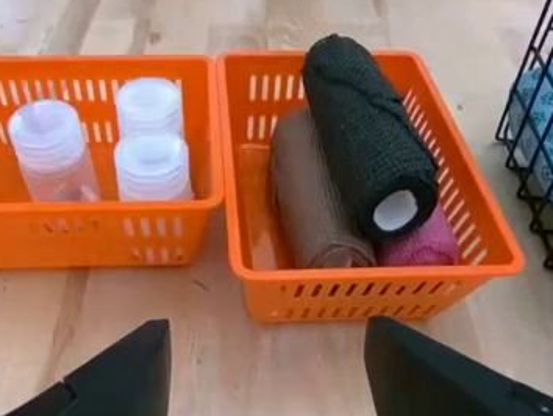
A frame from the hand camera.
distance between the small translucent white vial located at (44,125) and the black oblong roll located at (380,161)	0.146 m
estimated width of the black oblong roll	0.036 m
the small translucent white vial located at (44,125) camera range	0.226 m
